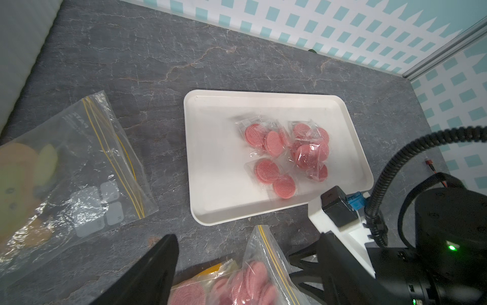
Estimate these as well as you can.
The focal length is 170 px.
How far is the ziploc bag at (75, 189) displaced sideways from the gripper fingers? Give it in mm. Answer in JSON. Positive means left.
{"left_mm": 238}
How far is the white tray at (225, 196) displaced sideways from the gripper fingers? Give it in mm. Answer in JSON. Positive means left.
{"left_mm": 34}
How far does the TCP still need to travel forward to reach the level of the ziploc bag at (75, 189)? Give it in mm. Answer in JSON.
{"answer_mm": 125}
How much farther forward along the approach axis is the white tray at (225, 196) than the fingertips? Give it in mm. Answer in JSON.
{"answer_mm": 163}
